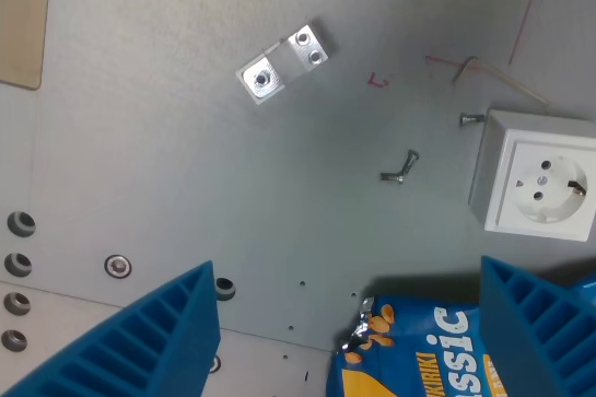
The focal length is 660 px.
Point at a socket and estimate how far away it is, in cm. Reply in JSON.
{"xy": [541, 166], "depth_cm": 39.4}
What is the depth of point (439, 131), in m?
0.416
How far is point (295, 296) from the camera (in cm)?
46.3
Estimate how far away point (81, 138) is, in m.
0.419
